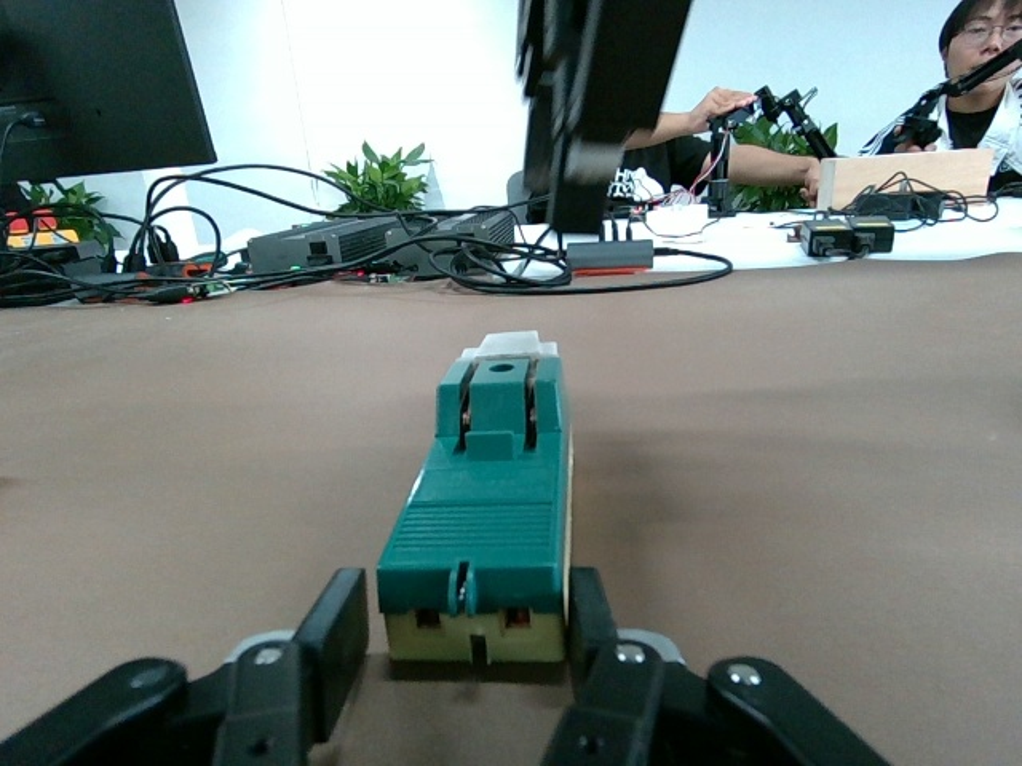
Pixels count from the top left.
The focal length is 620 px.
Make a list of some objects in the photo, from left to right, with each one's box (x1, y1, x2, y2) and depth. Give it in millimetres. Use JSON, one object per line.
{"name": "black computer monitor", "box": [0, 0, 216, 184], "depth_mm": 766}
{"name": "gray power supply box", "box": [248, 215, 398, 274], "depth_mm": 730}
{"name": "gray power supply box", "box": [385, 211, 516, 278], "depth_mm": 772}
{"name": "black computer monitor", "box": [517, 0, 691, 233], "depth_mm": 175}
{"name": "black power adapter", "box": [848, 192, 945, 220], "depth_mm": 959}

